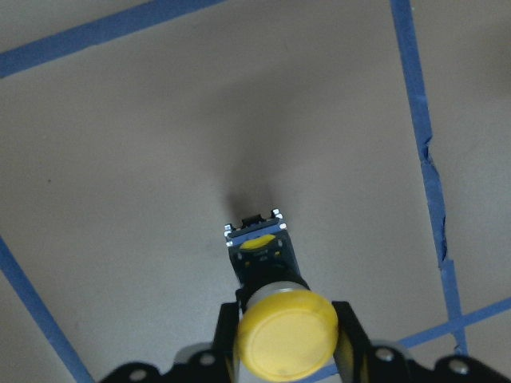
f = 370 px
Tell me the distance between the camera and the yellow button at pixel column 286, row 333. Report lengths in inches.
5.4 inches
